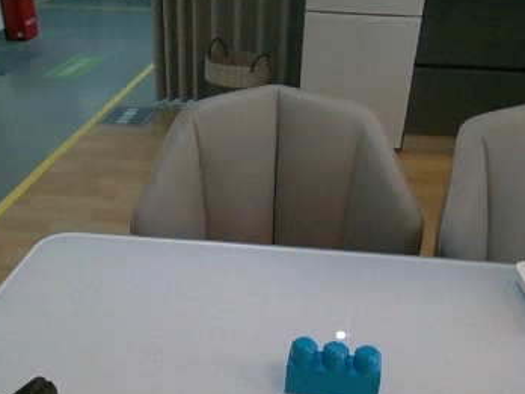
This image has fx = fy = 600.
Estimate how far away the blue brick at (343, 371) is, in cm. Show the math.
Real size ≈ 9.2 cm
Opposite edges: (287, 364), (379, 377)
Apparent size = √((379 − 287)² + (377 − 364)²) = 93 px
Depth = focal length × real size / apparent size = 600 × 9.2 / 93 = 59.4 cm
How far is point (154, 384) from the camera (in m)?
0.641
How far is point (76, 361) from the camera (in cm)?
67.3
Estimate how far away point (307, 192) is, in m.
0.996
